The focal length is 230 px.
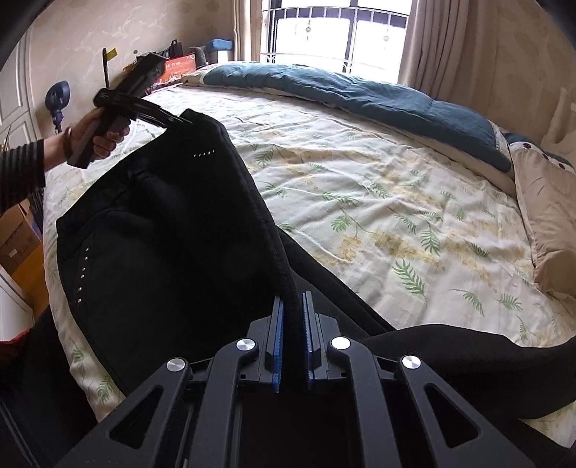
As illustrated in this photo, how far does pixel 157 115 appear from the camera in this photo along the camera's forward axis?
0.24 meters

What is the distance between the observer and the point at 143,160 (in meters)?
0.29

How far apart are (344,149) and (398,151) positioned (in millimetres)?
149

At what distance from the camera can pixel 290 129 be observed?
0.50 m

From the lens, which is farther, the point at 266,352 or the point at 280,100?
the point at 280,100

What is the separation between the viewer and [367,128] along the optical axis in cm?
55.5

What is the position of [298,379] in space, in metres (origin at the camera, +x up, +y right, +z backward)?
(-0.082, 0.005, -0.110)

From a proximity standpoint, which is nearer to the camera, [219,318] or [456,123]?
[219,318]

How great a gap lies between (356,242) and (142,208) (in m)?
0.28

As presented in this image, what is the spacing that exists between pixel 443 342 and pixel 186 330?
207mm

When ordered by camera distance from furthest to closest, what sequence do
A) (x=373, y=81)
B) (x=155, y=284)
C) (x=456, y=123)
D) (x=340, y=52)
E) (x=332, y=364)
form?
1. (x=340, y=52)
2. (x=373, y=81)
3. (x=456, y=123)
4. (x=155, y=284)
5. (x=332, y=364)

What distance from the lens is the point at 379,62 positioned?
1.15m

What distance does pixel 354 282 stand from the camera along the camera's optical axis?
0.22 meters

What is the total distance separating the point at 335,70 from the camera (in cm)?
141.1

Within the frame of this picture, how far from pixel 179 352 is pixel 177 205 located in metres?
0.15

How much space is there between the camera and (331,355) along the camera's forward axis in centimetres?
7.0

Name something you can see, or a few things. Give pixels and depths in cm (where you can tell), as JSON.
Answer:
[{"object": "rolled teal duvet", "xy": [365, 94], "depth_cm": 60.9}, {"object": "floral sheet", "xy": [365, 180], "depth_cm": 36.1}, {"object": "pant legs", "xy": [458, 362], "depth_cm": 11.2}, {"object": "window", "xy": [339, 28]}, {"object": "beige pillow", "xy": [552, 225]}]

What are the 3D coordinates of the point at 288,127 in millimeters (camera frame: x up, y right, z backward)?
(254, 0, -504)
